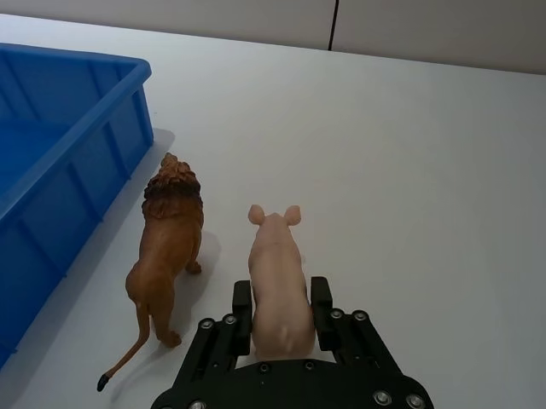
Q: hey which is further back, the blue box or point (478, 104)
A: point (478, 104)
Q: What depth would a depth sensor at the camera report for point (324, 245)?
A: 0.241 m
